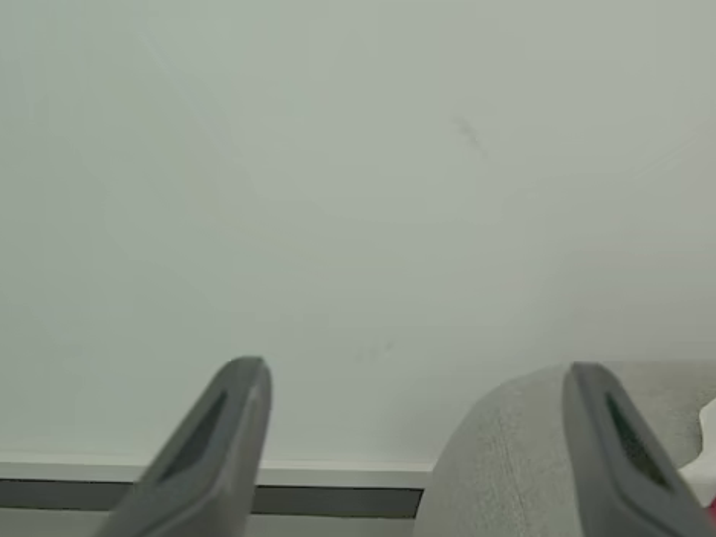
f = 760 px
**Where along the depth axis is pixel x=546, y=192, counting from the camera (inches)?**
26.5 inches.

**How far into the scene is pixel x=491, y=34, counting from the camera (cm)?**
62.4 centimeters.

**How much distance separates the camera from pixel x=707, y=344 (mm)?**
722 millimeters.

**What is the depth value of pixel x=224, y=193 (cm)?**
68.2 centimeters.

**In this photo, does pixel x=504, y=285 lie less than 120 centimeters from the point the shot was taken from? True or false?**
True.

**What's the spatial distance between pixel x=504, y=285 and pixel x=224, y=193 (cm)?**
26.9 centimeters.

